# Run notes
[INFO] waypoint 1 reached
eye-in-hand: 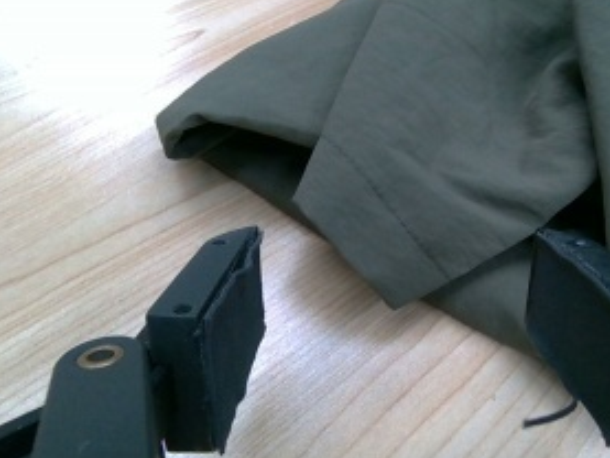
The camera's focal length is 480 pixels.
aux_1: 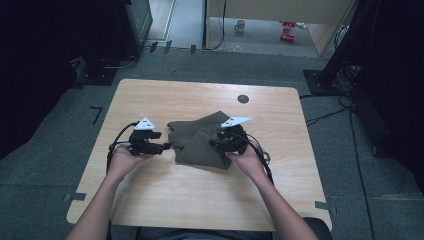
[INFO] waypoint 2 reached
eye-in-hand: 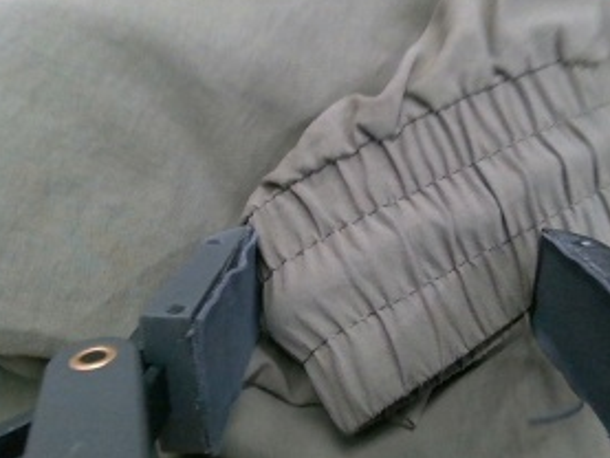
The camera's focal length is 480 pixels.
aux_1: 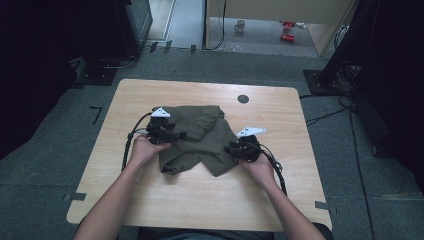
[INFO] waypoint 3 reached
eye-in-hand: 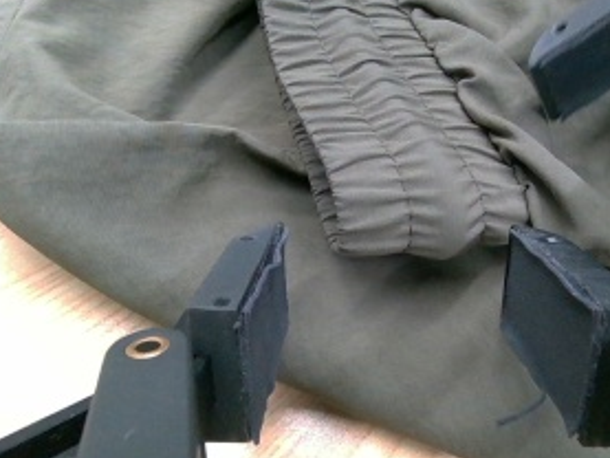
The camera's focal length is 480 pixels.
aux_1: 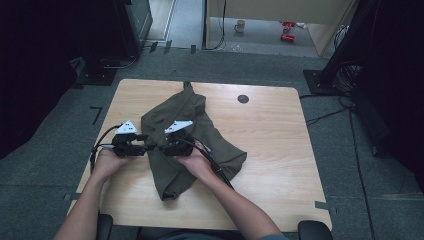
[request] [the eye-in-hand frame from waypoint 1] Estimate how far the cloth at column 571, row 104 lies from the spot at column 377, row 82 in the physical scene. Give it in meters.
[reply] 0.062
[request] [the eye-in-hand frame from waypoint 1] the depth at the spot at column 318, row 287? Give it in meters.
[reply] 0.155
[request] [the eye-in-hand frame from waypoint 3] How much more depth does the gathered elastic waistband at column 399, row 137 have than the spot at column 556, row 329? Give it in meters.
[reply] 0.024
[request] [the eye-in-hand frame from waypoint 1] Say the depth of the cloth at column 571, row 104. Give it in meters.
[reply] 0.142
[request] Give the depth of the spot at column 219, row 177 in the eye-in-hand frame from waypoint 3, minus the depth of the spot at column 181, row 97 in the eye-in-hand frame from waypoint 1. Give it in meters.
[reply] -0.036
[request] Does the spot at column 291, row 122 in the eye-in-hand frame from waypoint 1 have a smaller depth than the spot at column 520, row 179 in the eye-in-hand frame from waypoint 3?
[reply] no
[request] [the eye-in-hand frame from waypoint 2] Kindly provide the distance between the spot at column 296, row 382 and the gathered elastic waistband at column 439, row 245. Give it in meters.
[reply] 0.039
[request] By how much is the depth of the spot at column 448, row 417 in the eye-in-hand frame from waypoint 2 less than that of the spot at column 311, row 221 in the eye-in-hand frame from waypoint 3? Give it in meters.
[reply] 0.026
